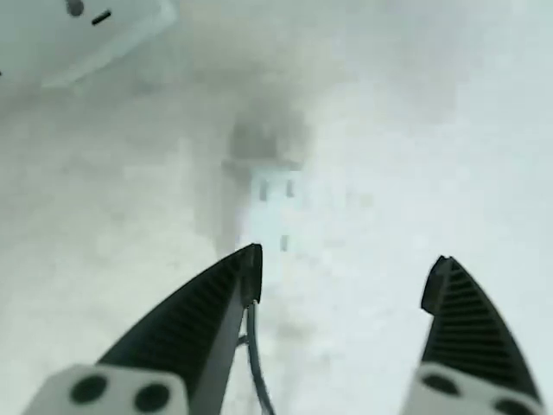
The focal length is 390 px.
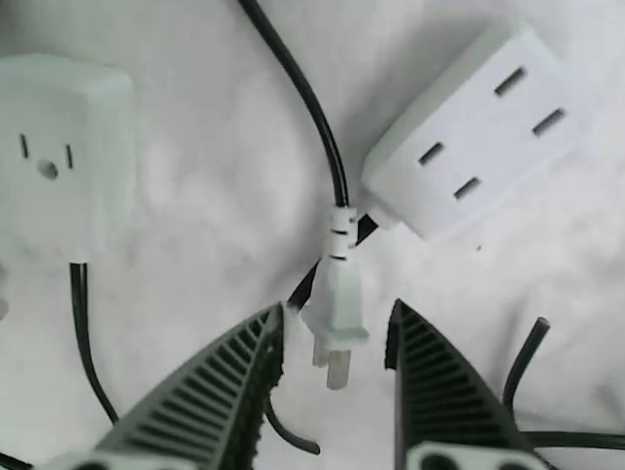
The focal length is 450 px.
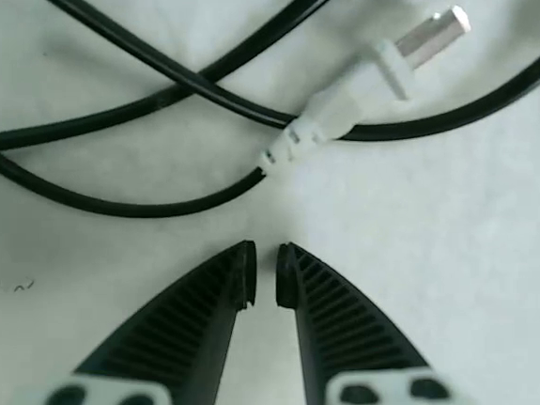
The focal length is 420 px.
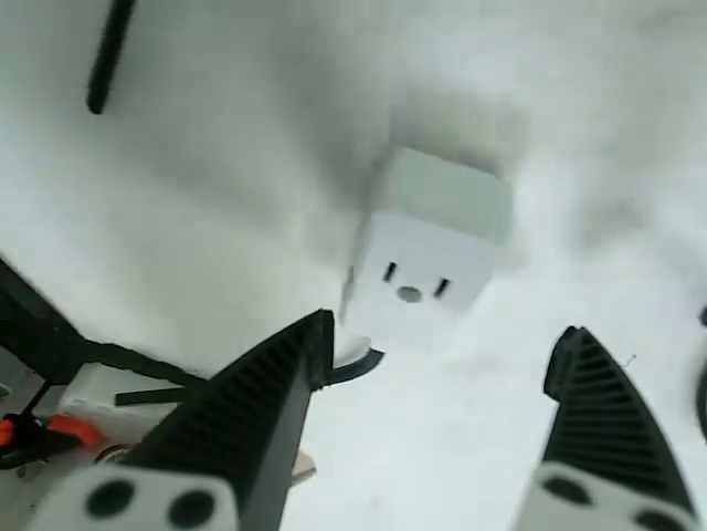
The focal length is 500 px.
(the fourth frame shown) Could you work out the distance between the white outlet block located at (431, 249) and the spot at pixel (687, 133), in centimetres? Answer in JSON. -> {"answer_cm": 5.3}
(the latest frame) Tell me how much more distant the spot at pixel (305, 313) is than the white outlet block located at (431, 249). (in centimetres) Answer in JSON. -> {"answer_cm": 5.4}
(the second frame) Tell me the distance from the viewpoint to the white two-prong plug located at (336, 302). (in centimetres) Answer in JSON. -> {"answer_cm": 13.3}
